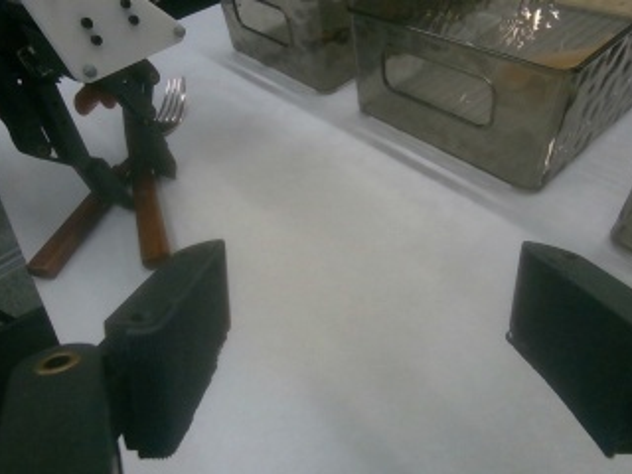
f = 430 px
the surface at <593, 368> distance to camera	0.07 m
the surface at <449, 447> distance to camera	0.16 m
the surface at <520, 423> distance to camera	0.16 m
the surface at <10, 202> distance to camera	0.31 m
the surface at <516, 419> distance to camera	0.17 m
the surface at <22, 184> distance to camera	0.33 m
